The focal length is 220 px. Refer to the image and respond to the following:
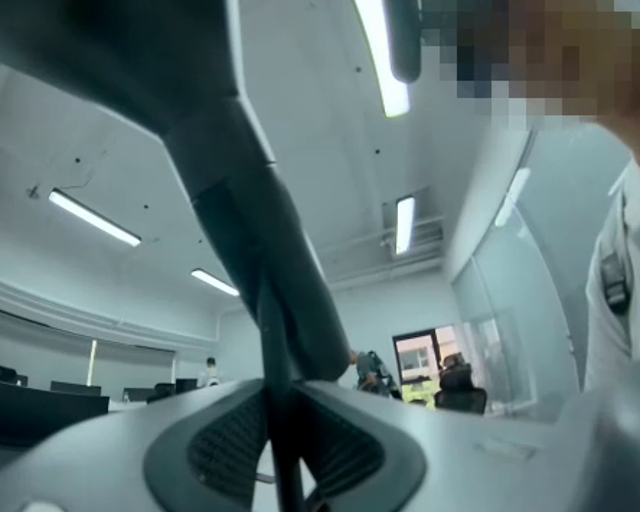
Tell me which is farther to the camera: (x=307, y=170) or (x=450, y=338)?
(x=450, y=338)

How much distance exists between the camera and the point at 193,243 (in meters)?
3.37

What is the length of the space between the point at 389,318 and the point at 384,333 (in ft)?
1.08

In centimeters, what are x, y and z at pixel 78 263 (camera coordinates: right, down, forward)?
(-387.5, 0.9, 220.6)

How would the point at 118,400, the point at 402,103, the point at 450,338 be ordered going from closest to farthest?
the point at 402,103 < the point at 118,400 < the point at 450,338

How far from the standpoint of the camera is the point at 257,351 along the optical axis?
4.41 meters

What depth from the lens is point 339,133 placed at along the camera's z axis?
8.452ft

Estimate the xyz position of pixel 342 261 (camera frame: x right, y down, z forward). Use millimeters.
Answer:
(488, 122, 4776)

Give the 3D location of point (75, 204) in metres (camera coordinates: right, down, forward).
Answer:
(-2.518, -0.651, 1.399)

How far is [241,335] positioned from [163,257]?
252.4 cm

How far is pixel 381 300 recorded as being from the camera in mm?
4364

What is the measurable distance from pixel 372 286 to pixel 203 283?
3.81 metres

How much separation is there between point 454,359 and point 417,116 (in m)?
3.39

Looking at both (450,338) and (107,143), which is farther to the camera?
(450,338)

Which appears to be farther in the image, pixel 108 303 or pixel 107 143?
pixel 108 303

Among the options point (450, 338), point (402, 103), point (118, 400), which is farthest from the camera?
point (450, 338)

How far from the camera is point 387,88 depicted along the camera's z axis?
4.464 feet

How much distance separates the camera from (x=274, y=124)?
7.531ft

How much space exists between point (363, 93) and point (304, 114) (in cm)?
71.0

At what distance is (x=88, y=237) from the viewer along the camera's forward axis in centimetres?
241.9

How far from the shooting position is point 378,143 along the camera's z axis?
2.81 meters

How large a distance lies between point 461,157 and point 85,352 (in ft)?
20.18

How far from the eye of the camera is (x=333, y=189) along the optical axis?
3.31m
